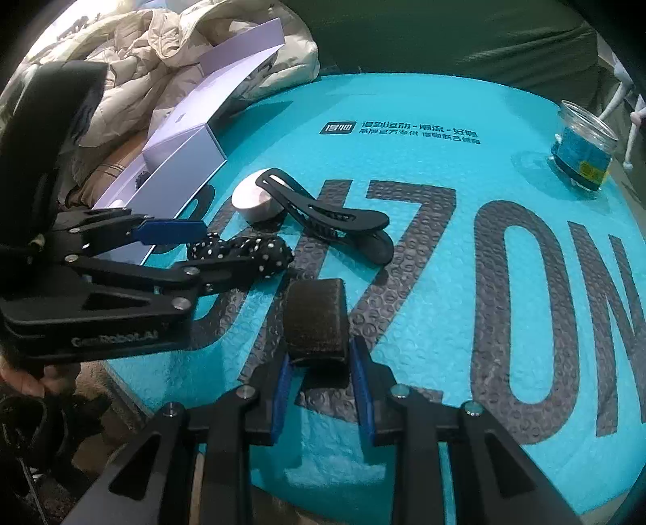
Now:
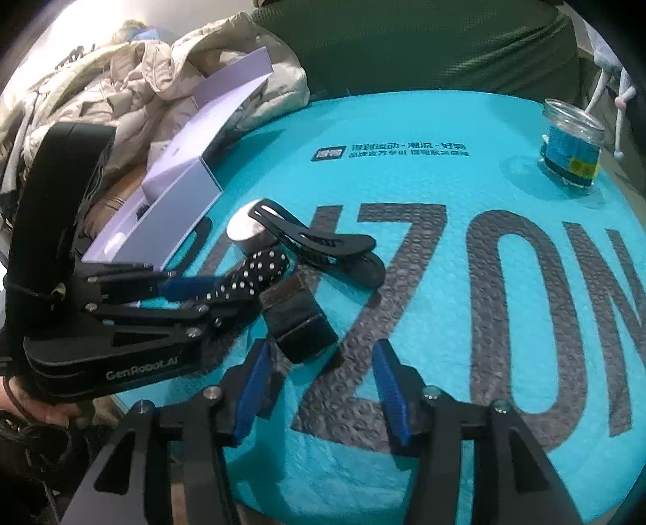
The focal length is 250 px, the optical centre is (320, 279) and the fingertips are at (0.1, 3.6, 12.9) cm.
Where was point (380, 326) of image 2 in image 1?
[386, 304]
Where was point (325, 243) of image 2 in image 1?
[334, 217]
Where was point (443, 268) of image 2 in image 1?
[450, 252]
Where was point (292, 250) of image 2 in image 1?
[299, 222]
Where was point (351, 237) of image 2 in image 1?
[364, 212]
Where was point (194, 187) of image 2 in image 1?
[197, 154]
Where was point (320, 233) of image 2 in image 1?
[328, 206]
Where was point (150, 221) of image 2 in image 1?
[150, 188]
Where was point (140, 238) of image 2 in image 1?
[140, 205]
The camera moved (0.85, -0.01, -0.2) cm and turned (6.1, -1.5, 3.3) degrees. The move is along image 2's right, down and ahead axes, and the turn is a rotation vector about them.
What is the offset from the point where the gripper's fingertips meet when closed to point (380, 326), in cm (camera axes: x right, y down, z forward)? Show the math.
Match in image 1: (386, 304)
Lens distortion: small
Corrected for the turn = (386, 304) rotated by (-6.1, 1.5, -3.3) degrees = (396, 327)
Parallax in x = 396 - 380 = 16 px
Pixels from centre = 396 - 320 = 76 px
Depth = (focal length * move right - pixels from centre * move ahead) / parallax = (250 * 0.85 - 76 * (-0.2)) / 16 = (212.5 - (-15.2)) / 16 = 227.7 / 16 = 14.2 cm
Right of the camera = (x - centre x) * depth / focal length = (380 - 320) * 14.2 / 250 = 3.4 cm
Down from the camera = (y - centre y) * depth / focal length = (326 - 279) * 14.2 / 250 = 2.7 cm
From the fingertips = (right, down, depth) - fingertips = (3.4, 2.7, 14.2) - (0.1, 3.6, 12.9) = (3.3, -0.9, 1.3) cm
Would the fingertips close on that exact spot? maybe
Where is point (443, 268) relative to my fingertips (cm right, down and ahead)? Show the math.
Match in image 1: (450, 252)
Lens distortion: too large to triangulate
Estimated depth: about 14.5 cm
Right of the camera: about 7.8 cm
Down from the camera: about -0.7 cm
From the fingertips = (right, down, depth) - fingertips = (7.8, -0.7, 14.5) - (0.1, 3.6, 12.9) = (7.7, -4.3, 1.6) cm
Would the fingertips close on that exact spot? no
